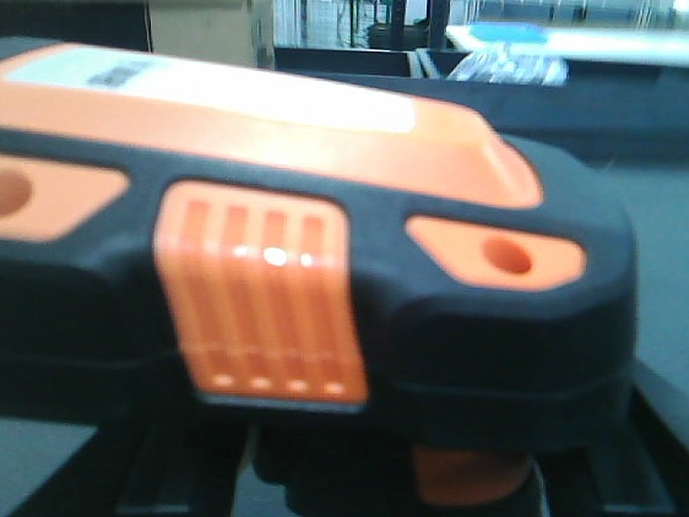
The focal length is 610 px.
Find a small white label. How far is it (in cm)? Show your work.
Location: (266, 94)
Edges: (37, 61), (416, 117)
Size in pixels = sqrt((416 - 37)**2 + (117 - 61)**2) = 383 px
Physical size ~ 5.3 cm
Distance = focal length * physical size / size in pixels = 610 * 5.3 / 383 = 8.4 cm
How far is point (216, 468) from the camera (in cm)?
8.2
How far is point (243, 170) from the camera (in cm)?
6.7
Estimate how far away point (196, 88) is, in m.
0.084
